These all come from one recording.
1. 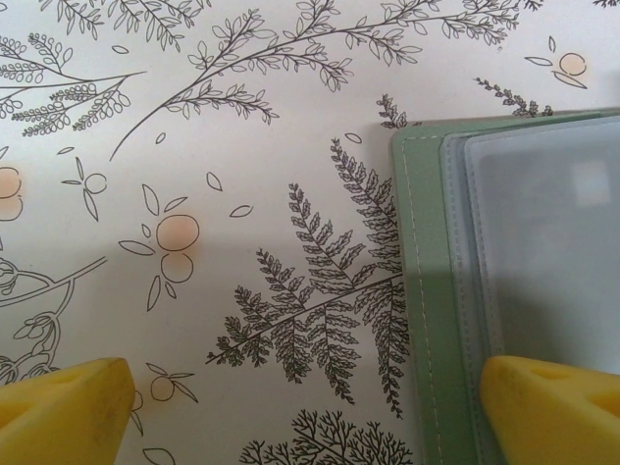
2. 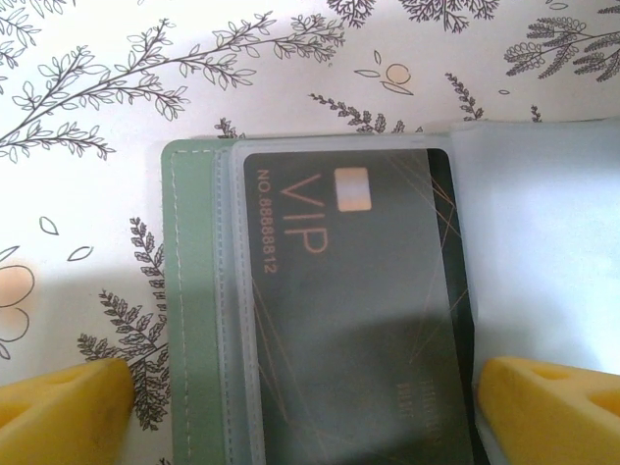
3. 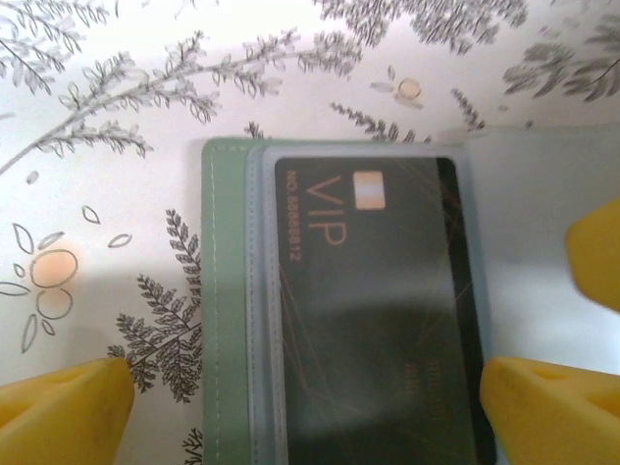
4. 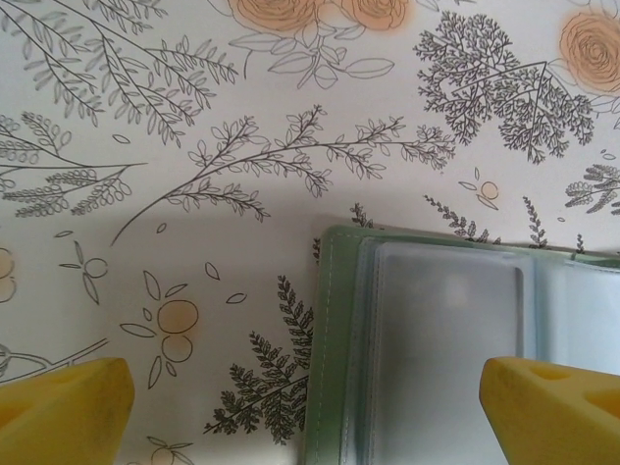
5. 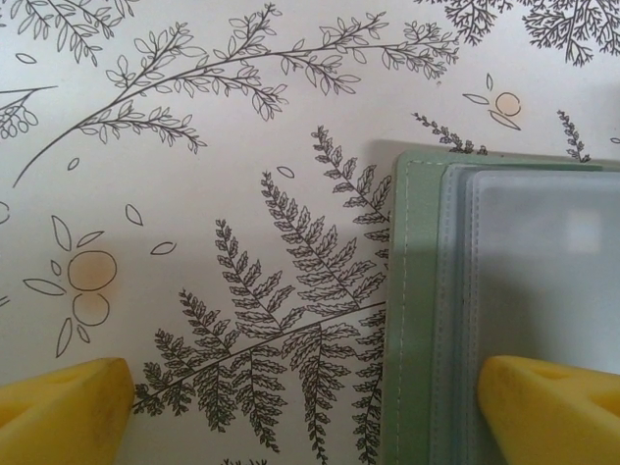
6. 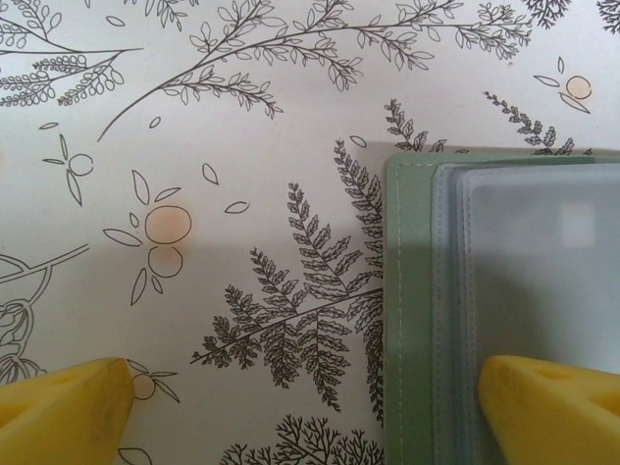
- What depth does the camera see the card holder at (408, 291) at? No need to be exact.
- 10 centimeters.
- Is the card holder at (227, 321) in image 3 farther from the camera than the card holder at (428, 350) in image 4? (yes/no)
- No.
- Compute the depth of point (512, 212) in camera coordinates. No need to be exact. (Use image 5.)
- 9 centimeters.
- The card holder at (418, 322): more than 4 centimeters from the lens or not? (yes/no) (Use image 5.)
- Yes.
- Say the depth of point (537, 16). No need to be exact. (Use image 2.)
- 12 centimeters.
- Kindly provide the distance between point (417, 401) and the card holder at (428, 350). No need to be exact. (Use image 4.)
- 2 centimeters.
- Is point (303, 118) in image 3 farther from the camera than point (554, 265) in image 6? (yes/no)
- Yes.
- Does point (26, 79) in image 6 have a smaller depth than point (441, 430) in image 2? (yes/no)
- No.
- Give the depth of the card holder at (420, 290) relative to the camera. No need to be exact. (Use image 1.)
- 10 centimeters.
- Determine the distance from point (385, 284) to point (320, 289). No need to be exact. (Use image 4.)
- 2 centimeters.
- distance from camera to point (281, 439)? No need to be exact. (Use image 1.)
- 10 centimeters.
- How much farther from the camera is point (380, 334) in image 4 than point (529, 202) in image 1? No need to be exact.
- 4 centimeters.
